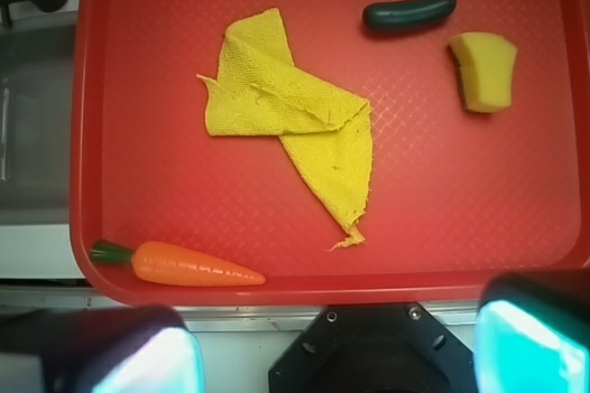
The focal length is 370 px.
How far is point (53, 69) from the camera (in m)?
0.285
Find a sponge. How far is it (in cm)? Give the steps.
Pixel: (488, 69)
Endpoints: (484, 33), (484, 112)
Apparent span = 112 − 33 = 79 px
Actual span ≈ 5.8 cm
Distance from the camera = focal length × actual span ÷ apparent span = 370 × 5.8 ÷ 79 = 27.2 cm
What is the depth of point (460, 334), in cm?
27.5
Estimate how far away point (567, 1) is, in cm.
29.3
